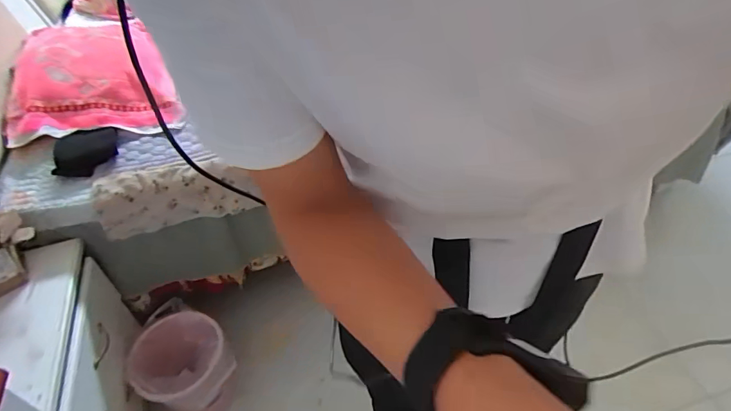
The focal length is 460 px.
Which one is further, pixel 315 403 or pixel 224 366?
pixel 315 403

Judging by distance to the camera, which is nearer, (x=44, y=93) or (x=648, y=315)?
(x=44, y=93)

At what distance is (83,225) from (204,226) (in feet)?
0.951

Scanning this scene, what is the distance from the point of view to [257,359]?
4.007 ft

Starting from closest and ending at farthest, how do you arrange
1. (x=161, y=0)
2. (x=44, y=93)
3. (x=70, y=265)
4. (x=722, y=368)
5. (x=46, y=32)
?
(x=161, y=0) → (x=70, y=265) → (x=44, y=93) → (x=46, y=32) → (x=722, y=368)

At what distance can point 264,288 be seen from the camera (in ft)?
4.235

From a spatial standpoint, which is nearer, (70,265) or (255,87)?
(255,87)

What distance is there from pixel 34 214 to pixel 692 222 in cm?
195.6

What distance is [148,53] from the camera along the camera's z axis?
1.298 m

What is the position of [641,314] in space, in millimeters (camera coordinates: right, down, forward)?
(958, 379, 1580)

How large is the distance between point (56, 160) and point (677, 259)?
1.924 m

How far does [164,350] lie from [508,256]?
3.282 ft

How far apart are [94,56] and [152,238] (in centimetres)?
49.3

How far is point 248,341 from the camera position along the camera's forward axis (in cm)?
121.7

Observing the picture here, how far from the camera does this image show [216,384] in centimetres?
108.6

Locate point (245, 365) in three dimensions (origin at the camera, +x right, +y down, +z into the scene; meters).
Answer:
(-0.315, 0.421, 1.197)

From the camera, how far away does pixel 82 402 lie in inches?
32.14

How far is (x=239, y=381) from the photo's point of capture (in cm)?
118.3

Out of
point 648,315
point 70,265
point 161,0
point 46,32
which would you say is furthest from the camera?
point 648,315

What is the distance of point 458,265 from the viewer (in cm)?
38.8

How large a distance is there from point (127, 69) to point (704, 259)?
74.82 inches

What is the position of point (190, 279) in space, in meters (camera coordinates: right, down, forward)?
(-0.446, 0.188, 1.160)

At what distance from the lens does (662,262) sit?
1.656 m
